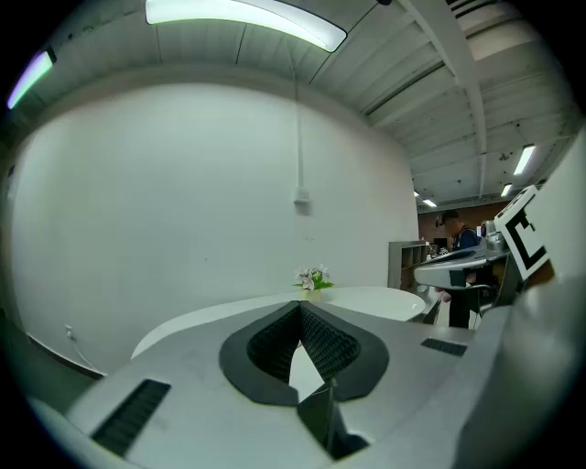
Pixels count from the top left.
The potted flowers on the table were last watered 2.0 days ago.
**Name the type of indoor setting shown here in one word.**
Office

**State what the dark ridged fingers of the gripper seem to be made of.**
Black rubber or plastic

**Of pixel (x=195, y=197) and pixel (x=333, y=153), which lies nearer to the camera?**
Pixel (x=195, y=197)

**Let me know the depth of pixel (x=220, y=316). (in cm)**
Roughly 46.8cm

**Which has more distance from the camera: pixel (x=258, y=112) or the table at pixel (x=375, y=299)?**
Pixel (x=258, y=112)

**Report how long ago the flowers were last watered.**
2.0 days ago

**How much distance lies between the table at pixel (x=375, y=299) and pixel (x=220, y=316), point to point? (in cm)**
Roughly 71.5cm

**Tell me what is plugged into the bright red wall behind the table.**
The wall is white, not red; a cable seems to be plugged in low on the left.

